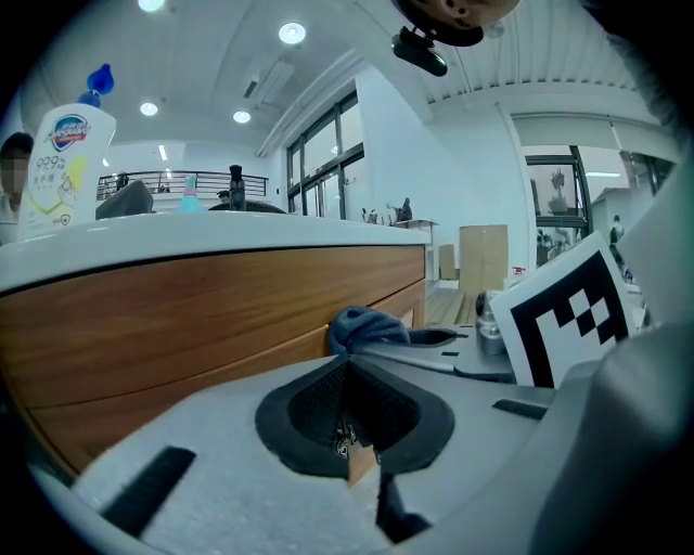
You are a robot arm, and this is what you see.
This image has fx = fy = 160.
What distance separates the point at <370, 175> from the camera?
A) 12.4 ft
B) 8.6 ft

B

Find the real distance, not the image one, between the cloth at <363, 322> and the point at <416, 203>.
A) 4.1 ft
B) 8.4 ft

B

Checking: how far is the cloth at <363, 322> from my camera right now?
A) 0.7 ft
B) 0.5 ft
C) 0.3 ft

B

